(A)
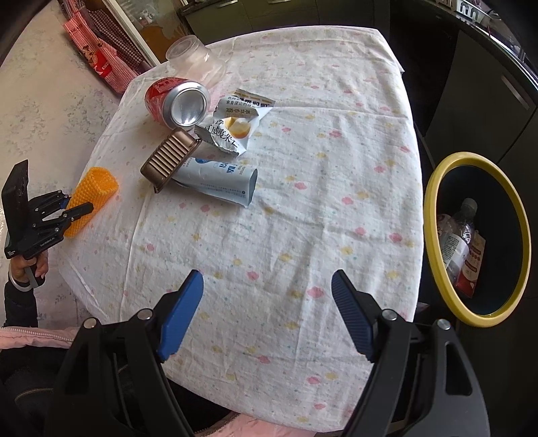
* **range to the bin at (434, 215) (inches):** 6.6
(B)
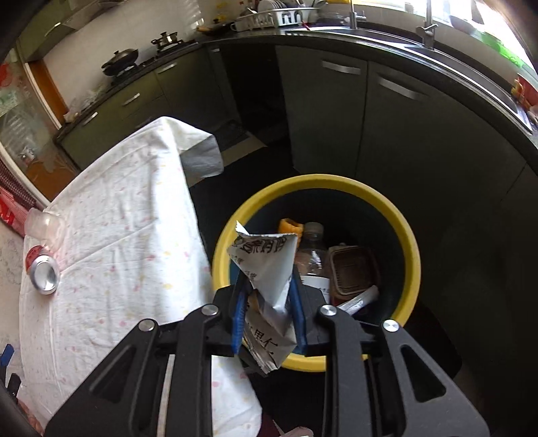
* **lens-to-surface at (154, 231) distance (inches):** 8.0
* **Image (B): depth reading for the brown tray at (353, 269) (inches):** 10.9
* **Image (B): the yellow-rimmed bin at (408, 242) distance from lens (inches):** 7.5
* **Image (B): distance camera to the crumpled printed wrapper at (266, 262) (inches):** 3.7
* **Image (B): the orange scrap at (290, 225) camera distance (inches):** 10.4
